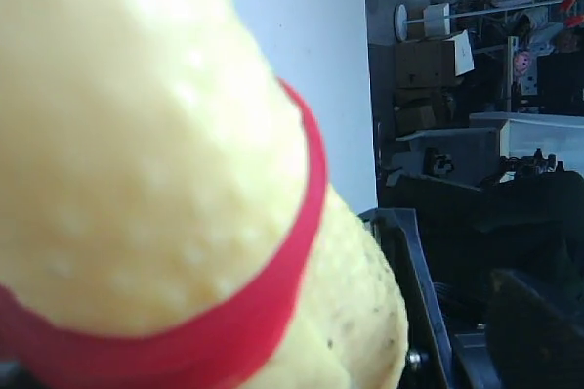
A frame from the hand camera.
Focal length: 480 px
Prompt: If something struck the red collar near <72, 366> on its left as seen in the photo, would the red collar near <72, 366> move toward the middle or the edge of the frame?
[1] the edge
[2] the middle
Response: 2

Prompt: Which image half, right or left, should the arm drop a lid in so it is on the other side from the chicken near <142, 324>?
[1] right
[2] left
Response: 1

